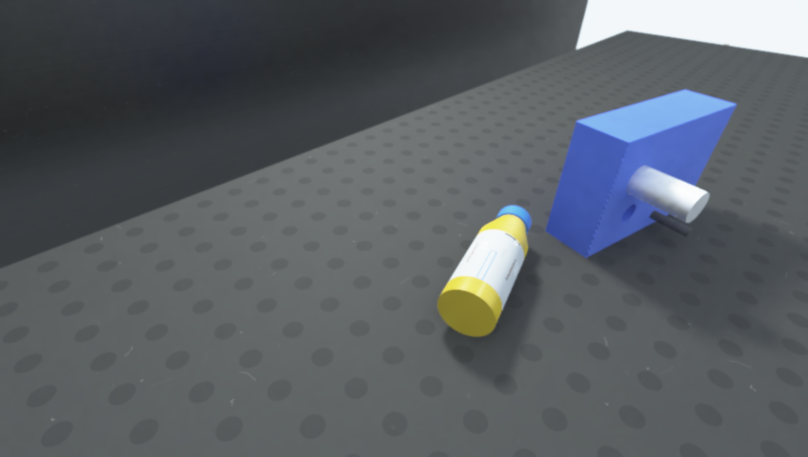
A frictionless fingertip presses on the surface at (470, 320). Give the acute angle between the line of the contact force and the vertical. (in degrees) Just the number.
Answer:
90
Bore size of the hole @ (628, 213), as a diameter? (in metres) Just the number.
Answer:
0.02
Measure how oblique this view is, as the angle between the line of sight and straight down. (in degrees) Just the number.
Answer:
54
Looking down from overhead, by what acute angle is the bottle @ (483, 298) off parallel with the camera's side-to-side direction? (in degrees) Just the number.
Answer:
63
